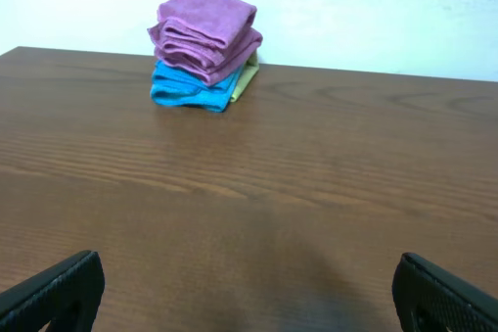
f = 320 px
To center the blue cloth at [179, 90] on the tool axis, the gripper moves 0.095 m to the left and 0.043 m down.
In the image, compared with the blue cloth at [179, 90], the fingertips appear lower.
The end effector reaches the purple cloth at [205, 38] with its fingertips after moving 0.051 m to the left, 0.029 m up and 0.358 m forward.
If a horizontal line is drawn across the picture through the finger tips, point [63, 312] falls below it.
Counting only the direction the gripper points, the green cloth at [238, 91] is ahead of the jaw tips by 0.416 m.
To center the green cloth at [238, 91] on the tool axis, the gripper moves 0.012 m to the left and 0.055 m down.
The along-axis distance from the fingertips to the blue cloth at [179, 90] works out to 0.376 m.
